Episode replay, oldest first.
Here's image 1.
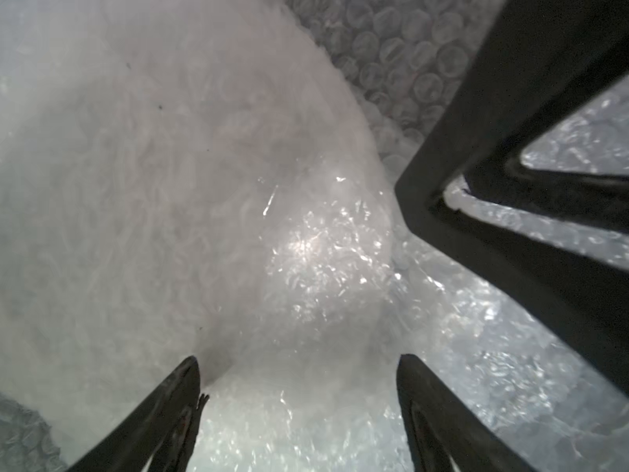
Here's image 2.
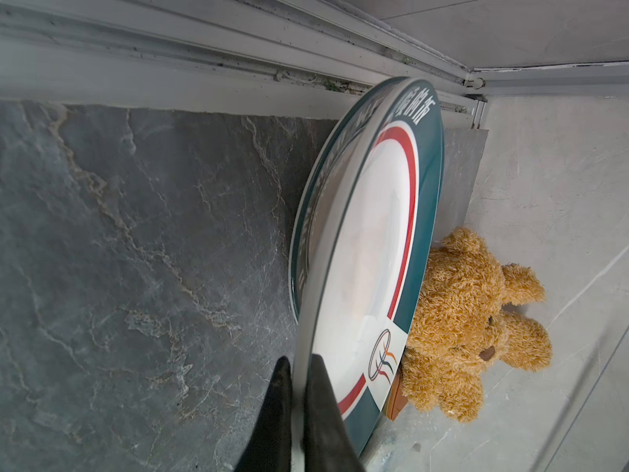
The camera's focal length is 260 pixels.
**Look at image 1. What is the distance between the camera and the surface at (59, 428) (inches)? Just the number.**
5.3

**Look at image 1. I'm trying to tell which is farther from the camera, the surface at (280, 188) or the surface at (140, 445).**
surface at (280, 188)

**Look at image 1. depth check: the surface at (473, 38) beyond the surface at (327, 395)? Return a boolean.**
False

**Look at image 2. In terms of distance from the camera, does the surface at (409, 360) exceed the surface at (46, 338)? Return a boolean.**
True

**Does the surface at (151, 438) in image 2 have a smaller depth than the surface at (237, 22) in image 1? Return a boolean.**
False

